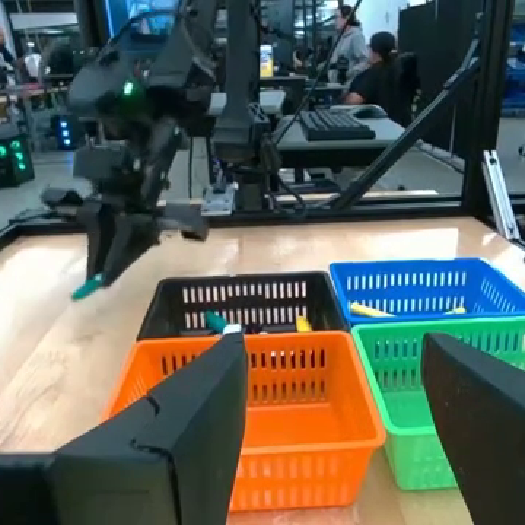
- Which half of the picture would contain the green marker near 94,283, left or right, after a flip that keeps the left and right edges where they are?
- left
- In which direction, right or left, would the green marker near 94,283 travel across the frame if it were taken away from the middle?
- left
